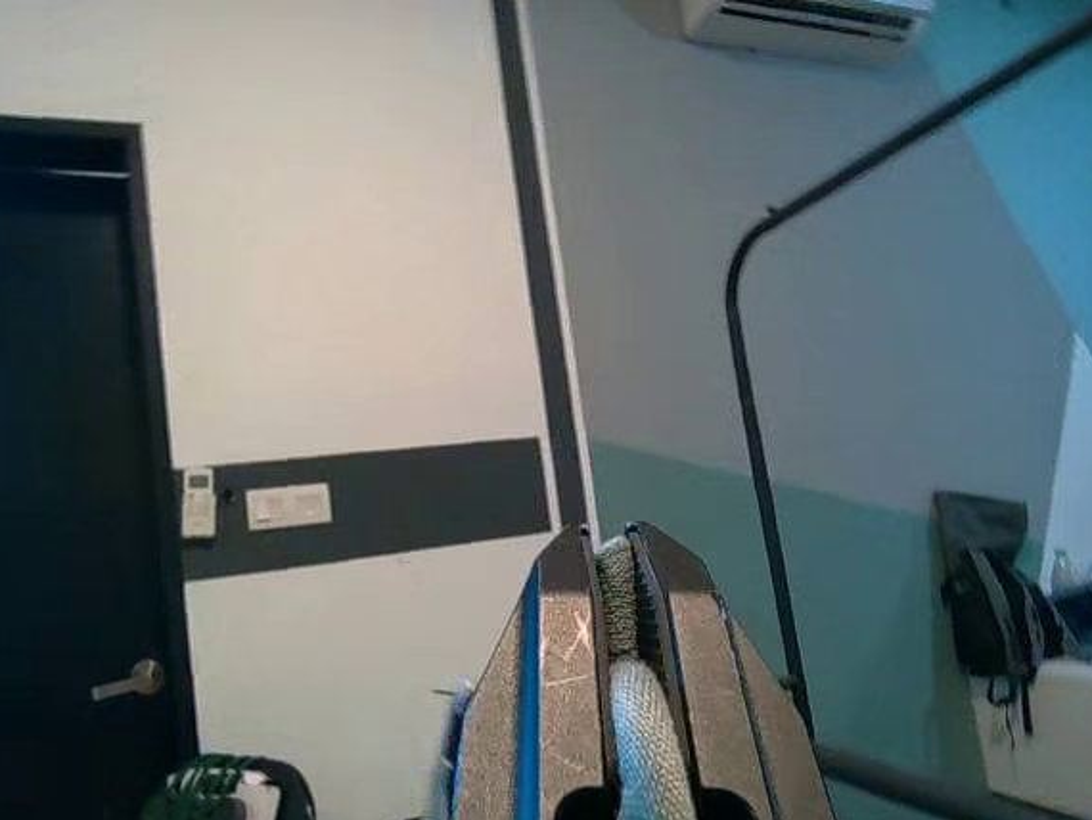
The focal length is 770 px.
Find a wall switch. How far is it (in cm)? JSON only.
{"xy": [288, 506], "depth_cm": 146.1}
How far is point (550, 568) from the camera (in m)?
0.092
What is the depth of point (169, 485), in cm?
139.4
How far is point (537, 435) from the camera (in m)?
1.649
